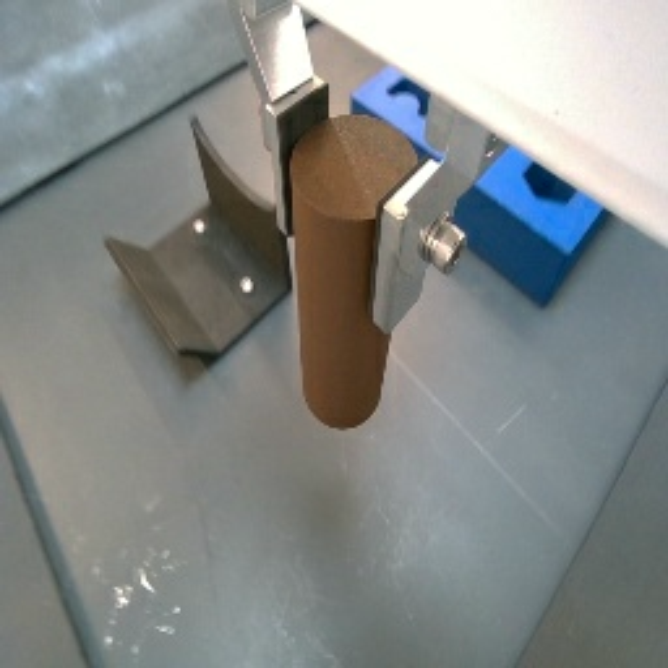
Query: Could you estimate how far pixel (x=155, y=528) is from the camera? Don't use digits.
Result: Twenty-seven centimetres
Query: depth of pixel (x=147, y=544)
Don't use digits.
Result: Twenty-seven centimetres
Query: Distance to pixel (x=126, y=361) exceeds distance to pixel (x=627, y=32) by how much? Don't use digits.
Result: Twenty-seven centimetres
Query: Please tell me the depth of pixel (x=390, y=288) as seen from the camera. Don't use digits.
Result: Twelve centimetres
